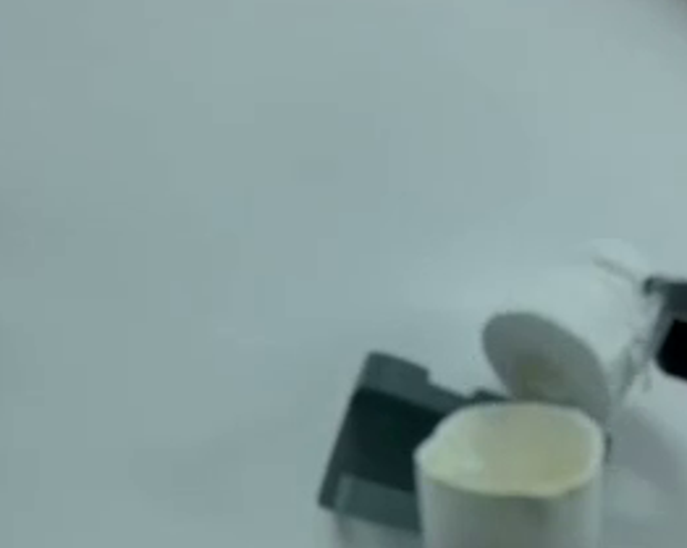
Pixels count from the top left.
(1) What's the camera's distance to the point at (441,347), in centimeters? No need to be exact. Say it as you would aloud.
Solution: Thirty-three centimetres.
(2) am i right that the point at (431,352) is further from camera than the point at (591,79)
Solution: No.
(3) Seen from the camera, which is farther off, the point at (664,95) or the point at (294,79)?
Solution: The point at (664,95).
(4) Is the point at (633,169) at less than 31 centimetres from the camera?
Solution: No.
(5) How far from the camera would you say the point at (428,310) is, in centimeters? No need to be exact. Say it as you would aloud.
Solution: Thirty-four centimetres.
